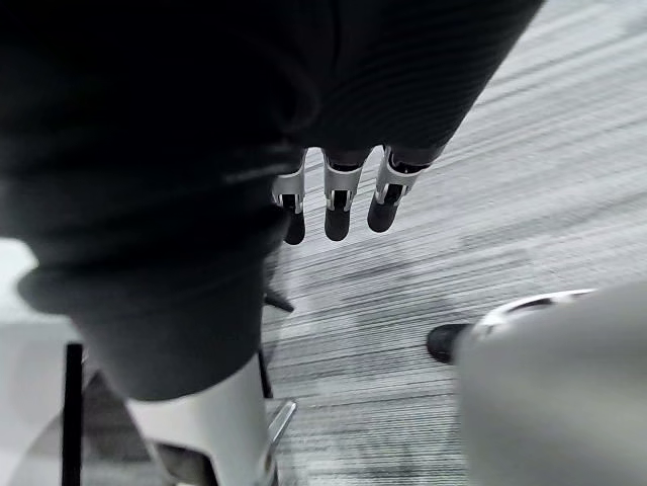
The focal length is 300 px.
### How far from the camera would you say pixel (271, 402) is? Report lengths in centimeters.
around 61.1 cm

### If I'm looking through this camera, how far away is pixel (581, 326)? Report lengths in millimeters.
around 165 mm

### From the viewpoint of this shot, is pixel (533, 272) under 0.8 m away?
yes

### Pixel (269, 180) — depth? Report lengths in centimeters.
around 6.0 cm

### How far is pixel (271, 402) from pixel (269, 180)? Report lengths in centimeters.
around 63.5 cm

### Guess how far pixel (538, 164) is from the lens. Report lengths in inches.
around 19.8 in

